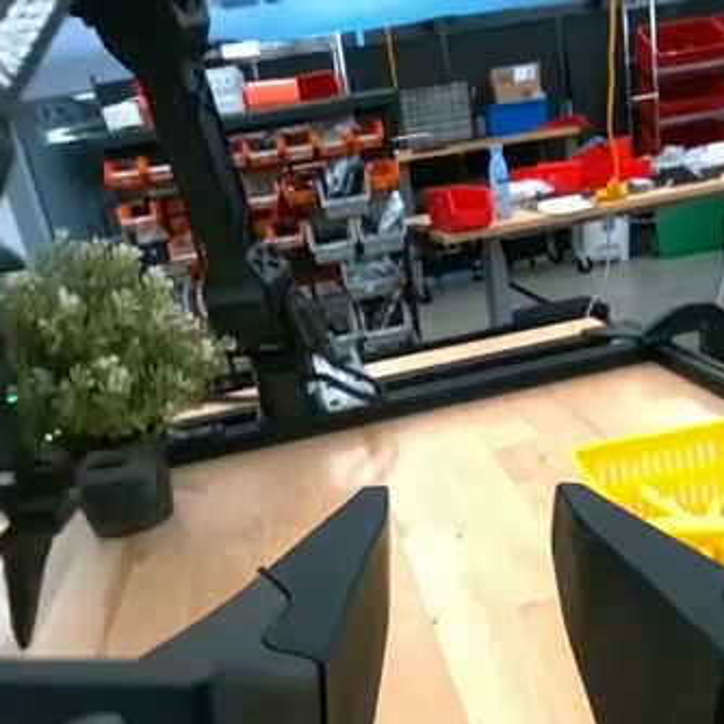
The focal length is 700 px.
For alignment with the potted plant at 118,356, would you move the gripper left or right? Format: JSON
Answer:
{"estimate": "left"}
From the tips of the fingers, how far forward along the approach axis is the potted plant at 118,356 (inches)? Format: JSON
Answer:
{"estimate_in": 13.7}
